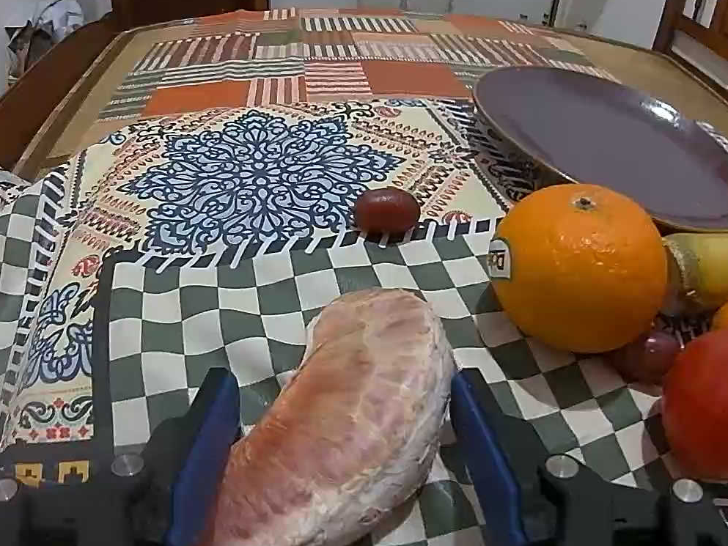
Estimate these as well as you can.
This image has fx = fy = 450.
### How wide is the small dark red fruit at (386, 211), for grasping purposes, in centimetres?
~1.9 centimetres

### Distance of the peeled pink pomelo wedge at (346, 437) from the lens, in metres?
~0.098 metres

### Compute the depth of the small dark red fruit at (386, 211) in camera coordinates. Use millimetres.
~181 millimetres

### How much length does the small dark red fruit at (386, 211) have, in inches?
~1.1 inches

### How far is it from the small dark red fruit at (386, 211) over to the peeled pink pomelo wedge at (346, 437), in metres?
~0.104 metres

